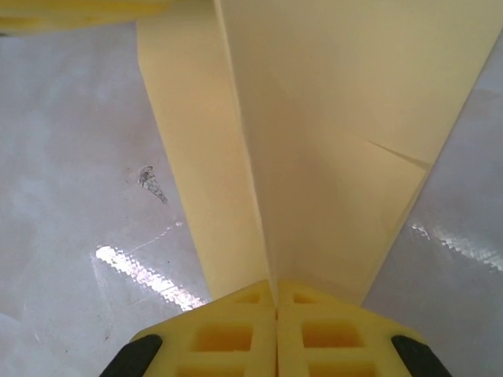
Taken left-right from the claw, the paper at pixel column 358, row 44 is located 22 mm right.
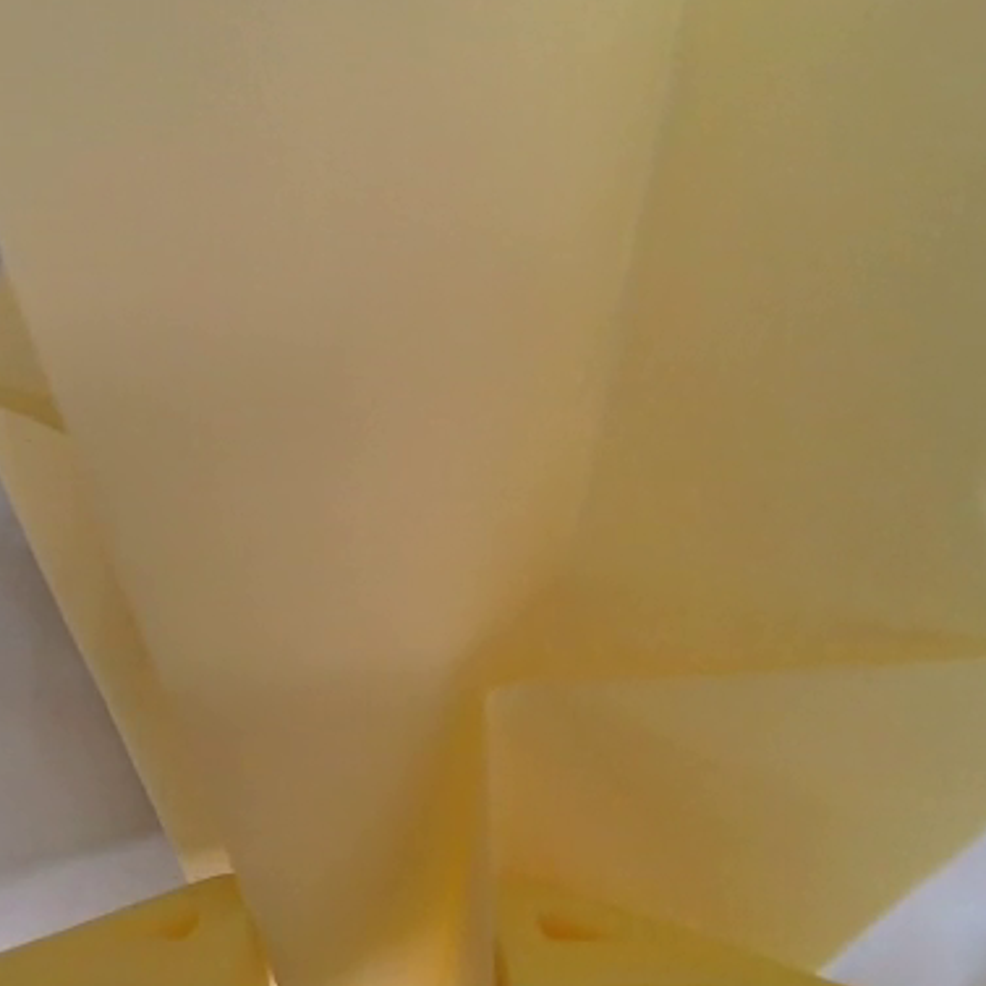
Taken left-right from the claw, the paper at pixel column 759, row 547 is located 47 mm right.
